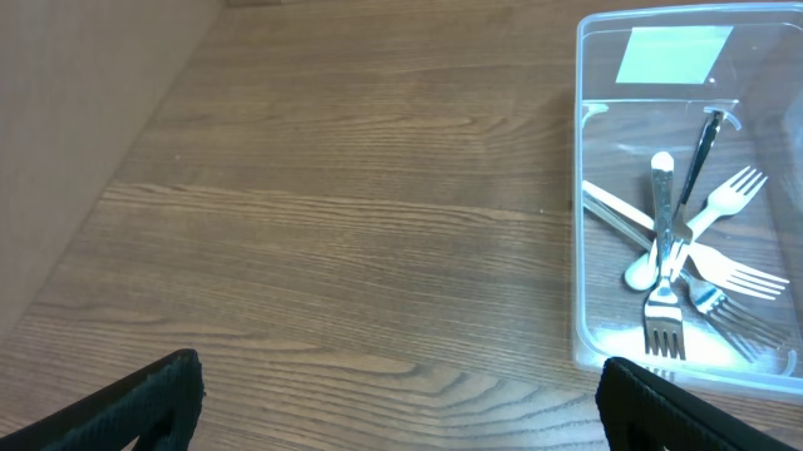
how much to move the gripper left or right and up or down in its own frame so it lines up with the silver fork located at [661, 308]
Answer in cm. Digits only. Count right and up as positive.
[+21.2, -13.4]
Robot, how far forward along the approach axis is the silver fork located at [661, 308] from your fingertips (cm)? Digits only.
19.8
